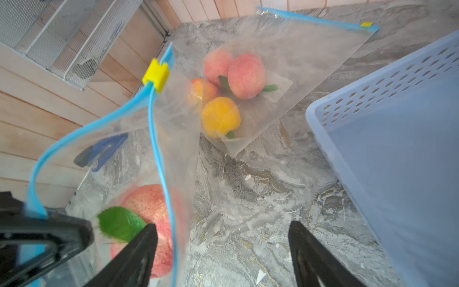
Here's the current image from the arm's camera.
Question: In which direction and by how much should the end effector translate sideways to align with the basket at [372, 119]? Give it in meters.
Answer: It's 0.218 meters to the right.

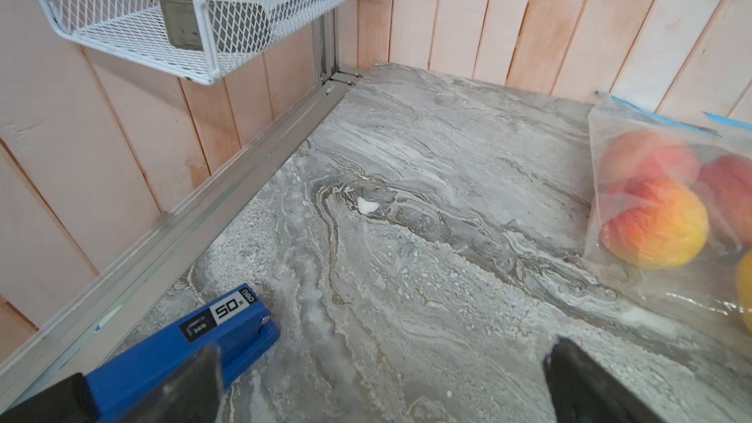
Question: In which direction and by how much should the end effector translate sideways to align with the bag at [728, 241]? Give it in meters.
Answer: It's 0.242 meters to the right.

